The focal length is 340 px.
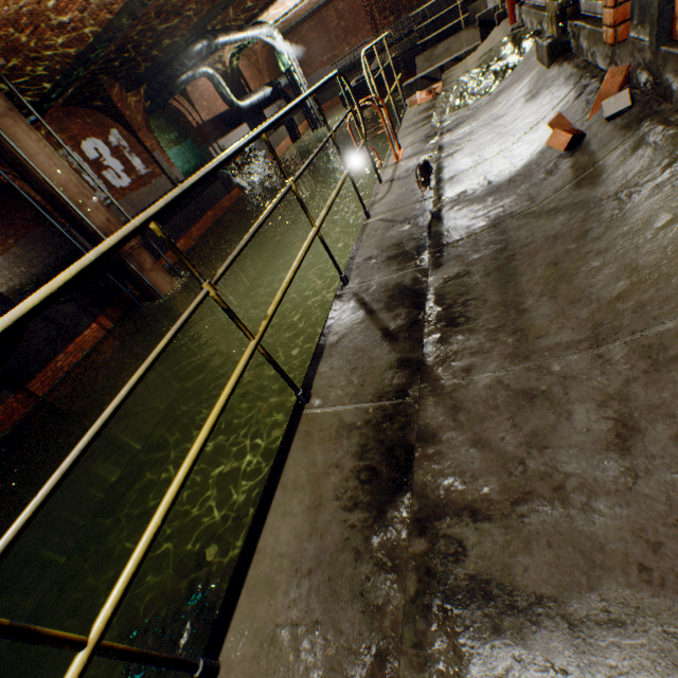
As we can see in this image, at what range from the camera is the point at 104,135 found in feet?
45.5

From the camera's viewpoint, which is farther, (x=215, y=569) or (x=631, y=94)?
(x=215, y=569)

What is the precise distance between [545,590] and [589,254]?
1.41 meters

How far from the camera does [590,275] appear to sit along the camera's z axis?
151 centimetres

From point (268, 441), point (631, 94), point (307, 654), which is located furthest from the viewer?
point (268, 441)

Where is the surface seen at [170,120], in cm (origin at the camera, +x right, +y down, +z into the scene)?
(-945, -1224, 1897)

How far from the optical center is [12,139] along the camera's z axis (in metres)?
7.68

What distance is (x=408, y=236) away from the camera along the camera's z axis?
10.1ft

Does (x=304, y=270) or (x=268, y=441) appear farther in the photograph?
(x=304, y=270)

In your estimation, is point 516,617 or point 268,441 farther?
point 268,441

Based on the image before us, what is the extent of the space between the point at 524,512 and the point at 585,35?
367cm

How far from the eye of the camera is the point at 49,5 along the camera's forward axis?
6801 mm

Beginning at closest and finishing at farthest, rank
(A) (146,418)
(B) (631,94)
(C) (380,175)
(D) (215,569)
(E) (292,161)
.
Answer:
(B) (631,94), (C) (380,175), (D) (215,569), (A) (146,418), (E) (292,161)

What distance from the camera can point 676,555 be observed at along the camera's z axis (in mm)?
830

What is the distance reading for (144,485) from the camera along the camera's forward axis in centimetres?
998

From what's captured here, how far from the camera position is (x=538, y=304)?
161 cm

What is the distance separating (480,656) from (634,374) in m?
0.98

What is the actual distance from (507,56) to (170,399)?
12.5 metres

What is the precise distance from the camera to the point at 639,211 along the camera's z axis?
1.51 meters

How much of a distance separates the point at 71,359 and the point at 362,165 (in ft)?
76.3

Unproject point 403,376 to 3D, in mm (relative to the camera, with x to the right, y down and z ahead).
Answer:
(362, 212, 1913)

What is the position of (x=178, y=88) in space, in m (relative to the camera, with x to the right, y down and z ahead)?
(-7.42, -11.59, 15.68)

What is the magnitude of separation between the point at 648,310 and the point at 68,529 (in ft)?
39.9
